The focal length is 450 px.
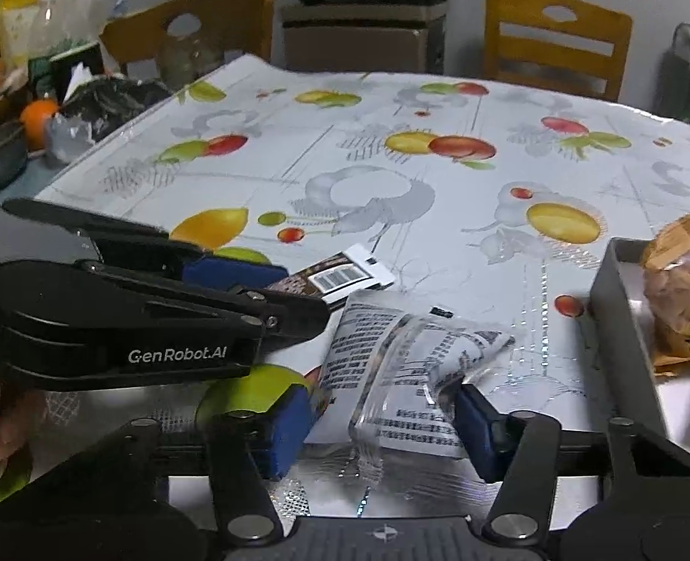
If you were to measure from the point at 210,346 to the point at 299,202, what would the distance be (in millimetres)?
206

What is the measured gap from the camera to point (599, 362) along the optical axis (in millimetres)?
187

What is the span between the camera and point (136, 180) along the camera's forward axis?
38.0 cm

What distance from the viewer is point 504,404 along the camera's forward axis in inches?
6.91

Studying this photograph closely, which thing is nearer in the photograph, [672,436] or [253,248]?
[672,436]

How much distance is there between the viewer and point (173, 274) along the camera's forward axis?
7.92 inches

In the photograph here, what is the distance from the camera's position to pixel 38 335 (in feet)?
0.291

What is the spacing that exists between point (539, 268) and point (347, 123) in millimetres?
283

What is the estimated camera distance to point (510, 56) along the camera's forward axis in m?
1.104

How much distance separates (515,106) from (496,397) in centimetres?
43.6

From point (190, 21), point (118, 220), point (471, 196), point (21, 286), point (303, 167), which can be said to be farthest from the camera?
point (190, 21)

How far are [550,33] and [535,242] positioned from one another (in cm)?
118.3

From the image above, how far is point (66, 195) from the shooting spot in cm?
37.0

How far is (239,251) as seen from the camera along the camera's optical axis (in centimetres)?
27.7

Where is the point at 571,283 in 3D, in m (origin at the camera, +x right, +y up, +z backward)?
(0.129, -0.002, -0.234)

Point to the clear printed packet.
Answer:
[405, 368]

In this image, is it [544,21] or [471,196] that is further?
[544,21]

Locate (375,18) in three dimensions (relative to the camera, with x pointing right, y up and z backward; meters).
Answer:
(0.066, 0.676, -1.013)
